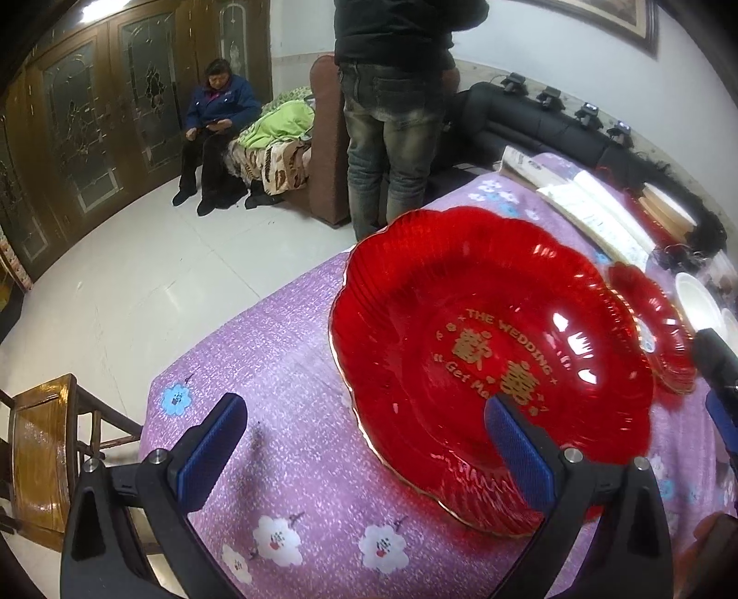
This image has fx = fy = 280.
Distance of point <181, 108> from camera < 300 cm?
Yes
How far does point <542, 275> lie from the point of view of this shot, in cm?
16.6 cm
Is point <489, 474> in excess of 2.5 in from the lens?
Yes
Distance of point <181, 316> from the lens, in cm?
103.4 cm
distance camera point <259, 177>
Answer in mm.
1511 mm
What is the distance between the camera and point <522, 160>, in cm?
37.4 cm
